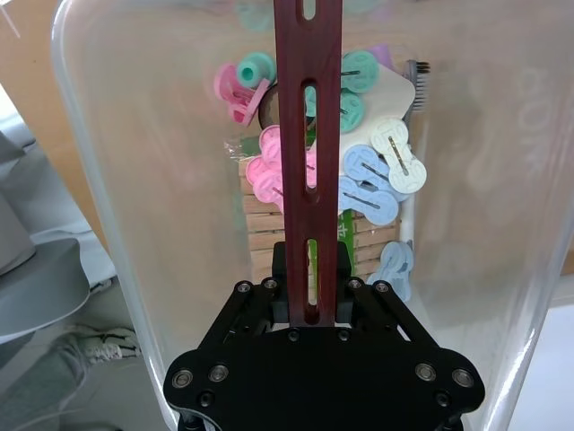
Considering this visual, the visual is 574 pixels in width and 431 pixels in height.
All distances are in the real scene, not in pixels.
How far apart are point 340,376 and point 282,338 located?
24 millimetres

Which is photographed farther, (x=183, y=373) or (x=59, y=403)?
(x=59, y=403)

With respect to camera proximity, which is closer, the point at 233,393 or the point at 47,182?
the point at 233,393

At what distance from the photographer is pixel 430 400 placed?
0.325 ft

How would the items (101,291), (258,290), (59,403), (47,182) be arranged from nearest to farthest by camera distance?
1. (258,290)
2. (47,182)
3. (59,403)
4. (101,291)

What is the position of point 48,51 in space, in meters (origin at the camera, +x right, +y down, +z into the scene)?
(-0.232, -0.161, 0.342)

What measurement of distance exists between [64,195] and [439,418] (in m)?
0.612

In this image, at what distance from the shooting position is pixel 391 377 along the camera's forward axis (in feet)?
0.348

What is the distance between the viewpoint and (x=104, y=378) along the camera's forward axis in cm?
134.1

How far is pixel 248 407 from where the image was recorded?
0.098m

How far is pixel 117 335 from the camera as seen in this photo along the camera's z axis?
1185mm

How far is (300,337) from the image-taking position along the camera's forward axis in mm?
121

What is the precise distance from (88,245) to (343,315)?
58.9cm

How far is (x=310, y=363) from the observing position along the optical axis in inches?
4.40

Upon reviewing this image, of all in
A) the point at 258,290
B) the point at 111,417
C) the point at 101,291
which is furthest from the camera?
the point at 111,417

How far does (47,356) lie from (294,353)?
1.218m

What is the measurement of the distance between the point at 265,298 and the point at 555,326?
0.369 m

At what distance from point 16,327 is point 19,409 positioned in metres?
0.714

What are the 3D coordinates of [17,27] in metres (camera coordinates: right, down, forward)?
(-0.257, -0.181, 0.335)

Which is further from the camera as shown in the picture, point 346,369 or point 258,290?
point 258,290

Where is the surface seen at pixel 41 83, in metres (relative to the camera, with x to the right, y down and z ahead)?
(-0.249, -0.136, 0.357)

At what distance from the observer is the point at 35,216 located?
56.8 centimetres

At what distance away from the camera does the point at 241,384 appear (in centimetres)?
10.5
